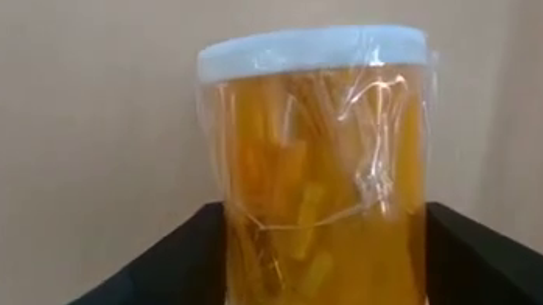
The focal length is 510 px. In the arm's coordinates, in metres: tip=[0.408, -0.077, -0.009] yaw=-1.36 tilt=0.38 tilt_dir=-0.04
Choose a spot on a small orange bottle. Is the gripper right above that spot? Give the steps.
Small orange bottle: at (315, 220)
Spot straight below the gripper: (327, 227)
Offset right in the image ≈ -0.006 m
Offset up in the image ≈ 0.005 m
Image right, in the arm's axes = (cos(yaw), sin(yaw)) = (cos(-1.36), sin(-1.36)) = (0.209, -0.978)
Image up, in the arm's axes = (-sin(yaw), cos(yaw)) = (0.978, 0.209)
Move = offset right · image right + offset up · image up = -0.006 · (0.209, -0.978) + 0.005 · (0.978, 0.209) = (0.004, 0.007) m
Goal = tip + move = (0.408, -0.077) + (0.004, 0.007) = (0.412, -0.070) m
Length of the move = √(0.004² + 0.007²) = 0.008 m
Lined up (within 0.02 m)? 0.008 < 0.02, so yes
